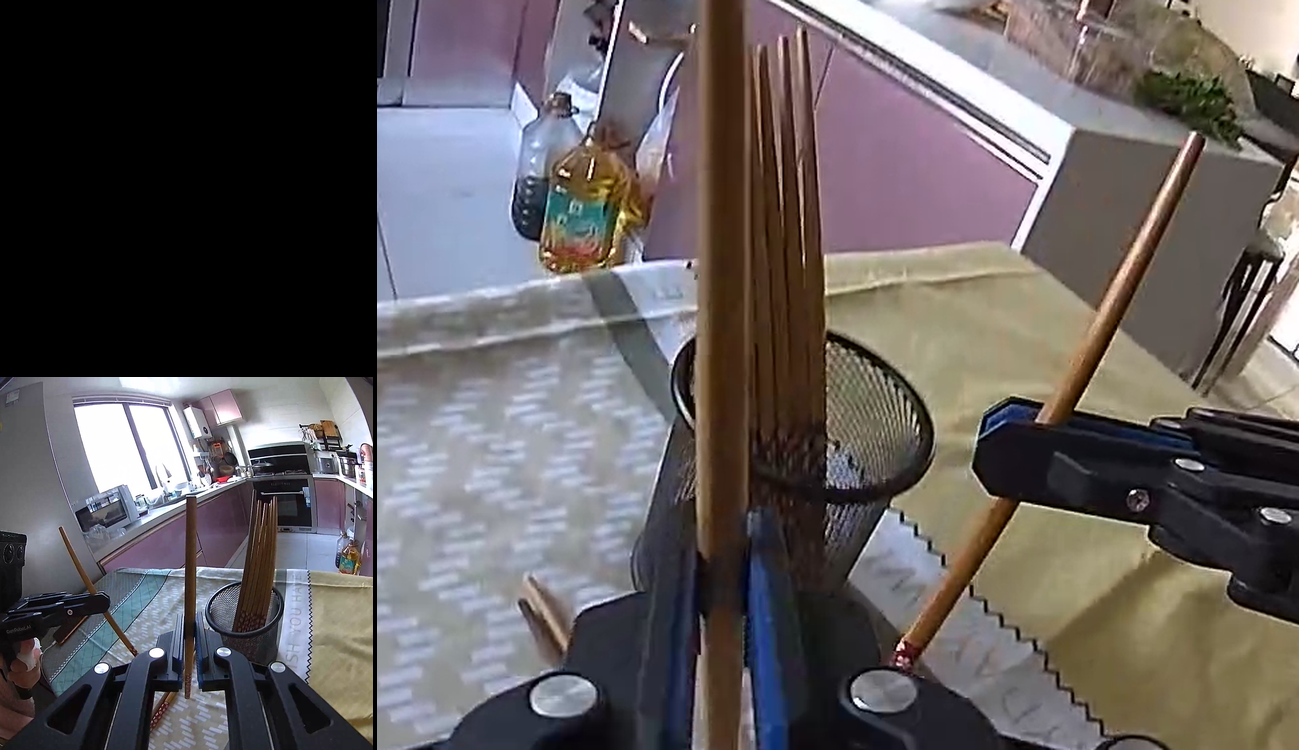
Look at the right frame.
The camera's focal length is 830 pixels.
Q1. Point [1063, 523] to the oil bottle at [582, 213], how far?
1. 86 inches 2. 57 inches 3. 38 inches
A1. 2

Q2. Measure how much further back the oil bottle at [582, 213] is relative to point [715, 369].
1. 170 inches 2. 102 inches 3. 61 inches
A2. 3

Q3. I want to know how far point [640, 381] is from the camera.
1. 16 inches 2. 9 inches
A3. 1

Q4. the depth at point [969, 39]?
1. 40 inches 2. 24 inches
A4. 1

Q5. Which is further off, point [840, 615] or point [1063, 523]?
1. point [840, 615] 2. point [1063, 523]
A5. 2

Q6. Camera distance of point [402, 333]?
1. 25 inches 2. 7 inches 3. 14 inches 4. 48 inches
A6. 3

